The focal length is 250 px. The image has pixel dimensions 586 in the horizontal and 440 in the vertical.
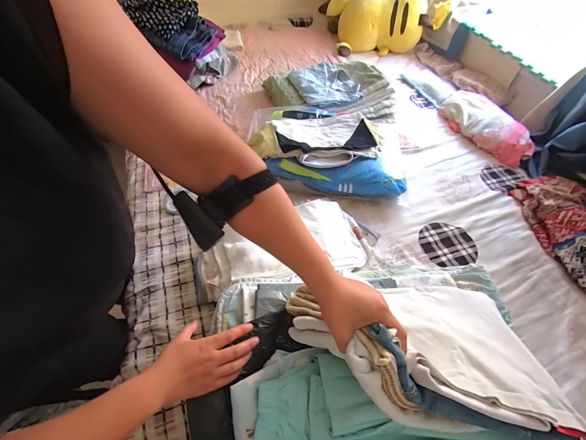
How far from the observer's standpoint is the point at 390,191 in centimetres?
86.9

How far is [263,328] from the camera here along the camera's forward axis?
457mm

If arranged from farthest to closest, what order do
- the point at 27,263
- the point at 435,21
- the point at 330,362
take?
the point at 435,21, the point at 330,362, the point at 27,263

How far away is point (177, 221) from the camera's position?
806 mm

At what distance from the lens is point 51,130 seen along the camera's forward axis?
17.4cm

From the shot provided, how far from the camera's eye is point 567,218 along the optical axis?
860mm

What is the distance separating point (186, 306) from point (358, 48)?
1.704 metres

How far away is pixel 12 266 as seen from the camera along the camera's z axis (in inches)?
7.36

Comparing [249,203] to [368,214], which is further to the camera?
[368,214]

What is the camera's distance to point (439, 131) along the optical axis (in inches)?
47.33

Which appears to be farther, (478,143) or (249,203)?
(478,143)

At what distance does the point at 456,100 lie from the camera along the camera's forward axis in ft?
4.015

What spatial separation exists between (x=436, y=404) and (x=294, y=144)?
71.6 centimetres

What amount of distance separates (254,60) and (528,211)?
1.408 m

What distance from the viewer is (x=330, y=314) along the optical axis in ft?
0.998

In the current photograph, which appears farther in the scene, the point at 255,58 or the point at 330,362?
the point at 255,58

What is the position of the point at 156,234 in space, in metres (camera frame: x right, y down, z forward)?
(-0.423, 0.045, 0.771)

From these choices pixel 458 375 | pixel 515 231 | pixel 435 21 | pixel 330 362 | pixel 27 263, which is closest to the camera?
pixel 27 263

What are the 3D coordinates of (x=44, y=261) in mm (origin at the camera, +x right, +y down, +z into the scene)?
(-207, 35, 208)

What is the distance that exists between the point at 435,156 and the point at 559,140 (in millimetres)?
449

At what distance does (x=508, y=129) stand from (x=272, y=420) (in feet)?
4.552

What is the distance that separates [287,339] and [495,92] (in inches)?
64.95

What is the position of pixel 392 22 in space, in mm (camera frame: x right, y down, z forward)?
(546, -1083, 1371)
